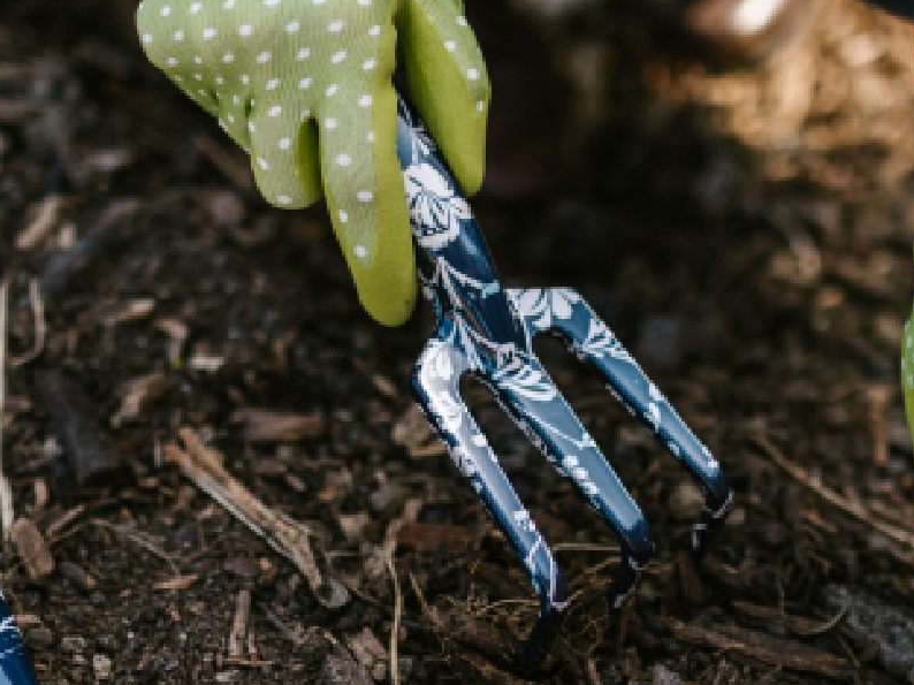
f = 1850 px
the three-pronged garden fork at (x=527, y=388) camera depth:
57.2 centimetres
